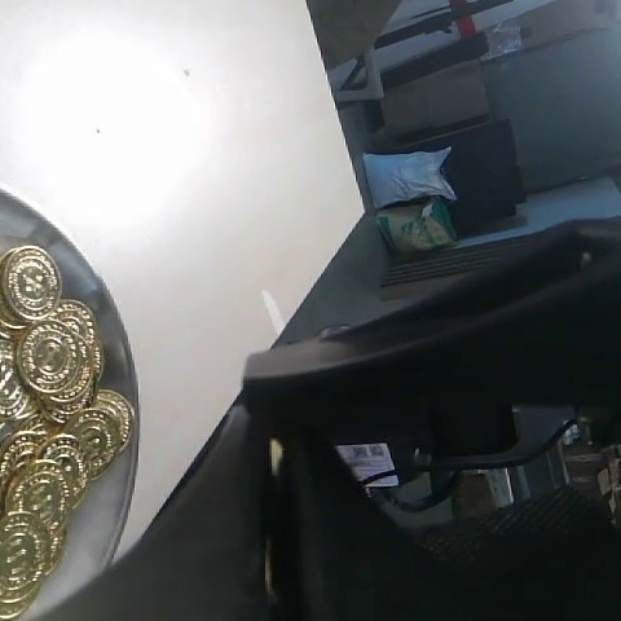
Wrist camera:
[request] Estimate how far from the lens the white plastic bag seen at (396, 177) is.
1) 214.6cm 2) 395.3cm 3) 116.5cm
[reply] 2) 395.3cm
